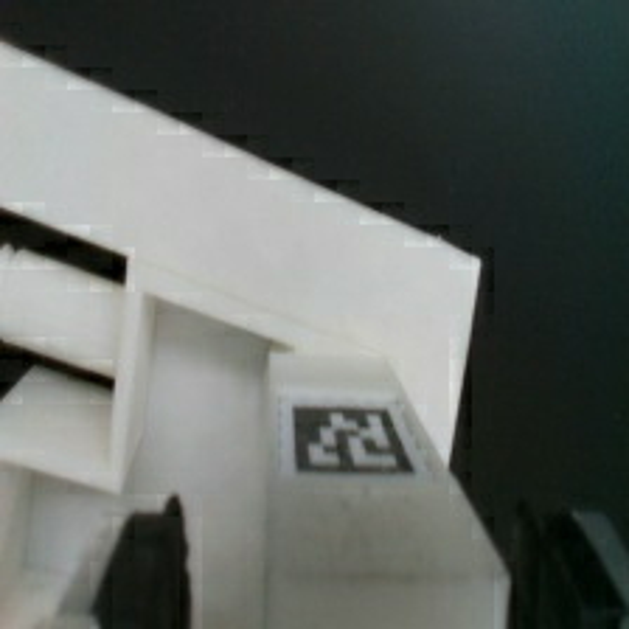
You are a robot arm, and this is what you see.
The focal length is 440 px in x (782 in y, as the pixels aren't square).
Next, the distance between the point at x=240, y=402 and the point at x=186, y=94. Report lengths in meters.
Approx. 0.06 m
Report the depth value at the square black-and-white tag at x=352, y=439. Report lengths in meters.
Approx. 0.08 m
what depth is the flat white slab at x=254, y=282 at
Report lengths in meters.
Approx. 0.11 m
How far does the square black-and-white tag at x=352, y=439 sit from the flat white slab at x=254, y=282? Report lengths in meters.
Approx. 0.04 m
Find the depth of the point at x=332, y=318. Report lengths in meters.
Approx. 0.12 m
how far between the point at x=130, y=492 and the point at x=332, y=318
Report lengths in meters.
Approx. 0.08 m
What's the z-distance of the point at x=178, y=49 from the camera? Report lengths in meters.
Approx. 0.13 m
